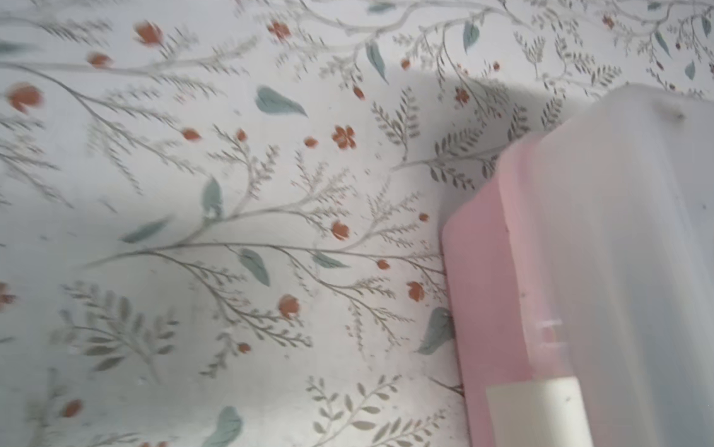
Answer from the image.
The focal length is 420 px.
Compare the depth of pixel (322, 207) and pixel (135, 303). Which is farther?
pixel (322, 207)

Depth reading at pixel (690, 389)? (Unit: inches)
5.3 inches

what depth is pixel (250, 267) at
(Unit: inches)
8.7 inches

